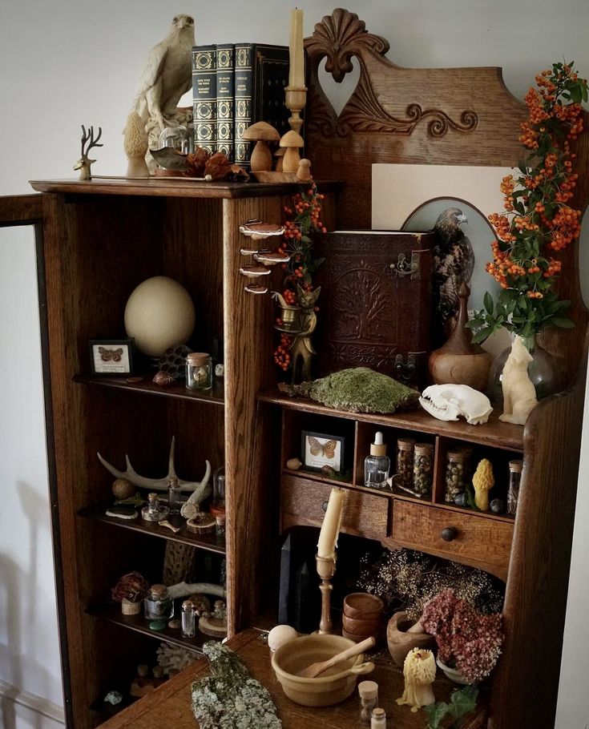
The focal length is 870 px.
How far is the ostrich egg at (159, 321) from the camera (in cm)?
231.1
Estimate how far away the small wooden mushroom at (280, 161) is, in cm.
204.3
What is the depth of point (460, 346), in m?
1.89
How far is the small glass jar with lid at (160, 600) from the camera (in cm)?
241.6
